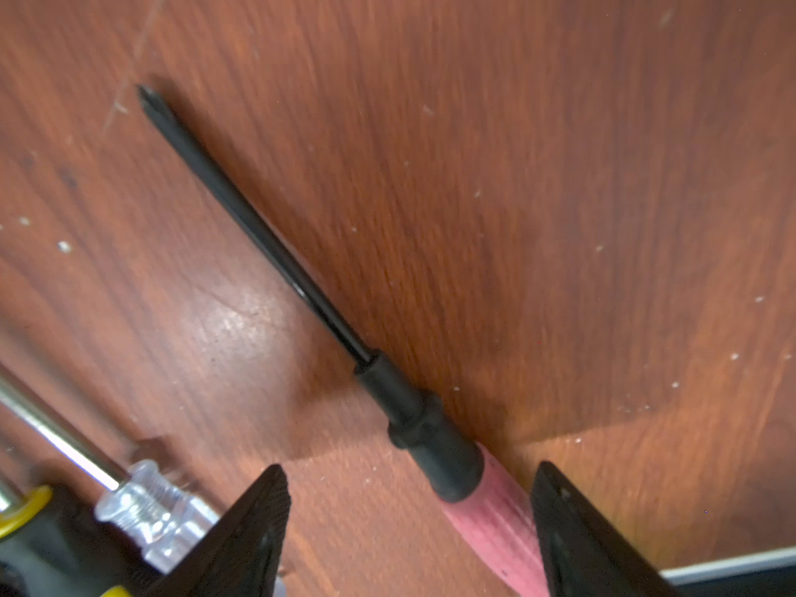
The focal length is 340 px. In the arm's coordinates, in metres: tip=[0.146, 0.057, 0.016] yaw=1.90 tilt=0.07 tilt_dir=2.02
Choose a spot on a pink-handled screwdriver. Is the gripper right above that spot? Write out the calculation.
Pink-handled screwdriver: at (488, 509)
Going straight down, the gripper lands at: (418, 462)
Gap right in the image ≈ 0.020 m
Gap up in the image ≈ -0.005 m
Image right, in the arm's axes = (cos(yaw), sin(yaw)) = (cos(1.90), sin(1.90)) = (-0.323, 0.946)
Image up, in the arm's axes = (-sin(yaw), cos(yaw)) = (-0.946, -0.323)
Move = gap right · image right + gap up · image up = 0.020 · (-0.323, 0.946) + (-0.005) · (-0.946, -0.323) = (-0.002, 0.021) m
Goal = tip + move = (0.146, 0.057) + (-0.002, 0.021) = (0.144, 0.078) m
Distance to move = √((-0.002)² + 0.021²) = 0.021 m
Lined up (within 0.02 m)? 0.021 ≥ 0.02, so no
